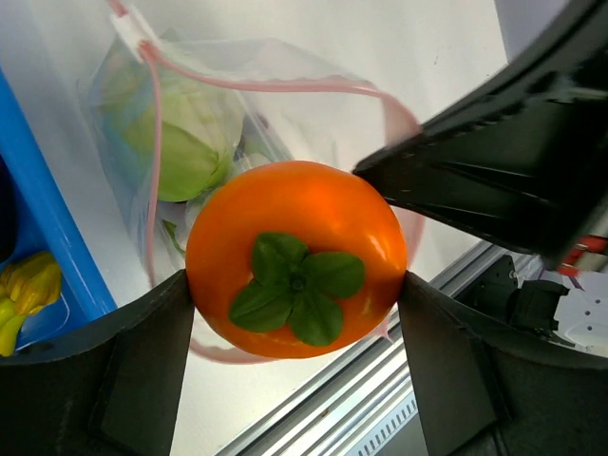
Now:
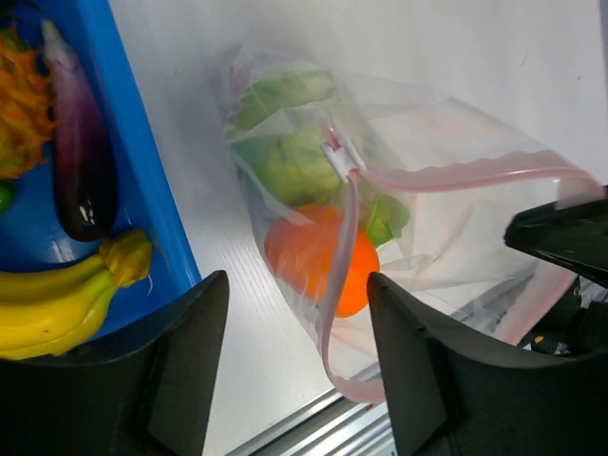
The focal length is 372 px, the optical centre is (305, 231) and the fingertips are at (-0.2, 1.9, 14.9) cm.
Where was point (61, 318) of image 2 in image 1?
out of view
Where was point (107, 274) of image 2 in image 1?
[8, 303]
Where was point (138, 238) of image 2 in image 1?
[44, 260]
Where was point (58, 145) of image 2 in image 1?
out of view
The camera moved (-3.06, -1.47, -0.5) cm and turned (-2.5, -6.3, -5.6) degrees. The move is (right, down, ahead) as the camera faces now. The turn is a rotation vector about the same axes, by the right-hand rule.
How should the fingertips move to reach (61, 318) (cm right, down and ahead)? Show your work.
Same point in image 1: out of view, so can't triangulate
Estimated depth ≈ 27.5 cm
Right of the camera ≈ -18.3 cm
Down from the camera ≈ 6.6 cm
From the fingertips = (right, down, depth) - fingertips = (-18.3, 6.6, 27.5) - (-0.2, 1.9, 14.9) = (-18.1, 4.7, 12.6) cm
Would closing now pinch that exact spot? no
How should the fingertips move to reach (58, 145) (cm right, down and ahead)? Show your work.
Same point in image 1: out of view, so can't triangulate
Estimated depth ≈ 27.8 cm
Right of the camera ≈ -18.7 cm
Down from the camera ≈ -6.5 cm
From the fingertips = (right, down, depth) - fingertips = (-18.7, -6.5, 27.8) - (-0.2, 1.9, 14.9) = (-18.5, -8.4, 12.9) cm
Would closing now pinch that exact spot? no
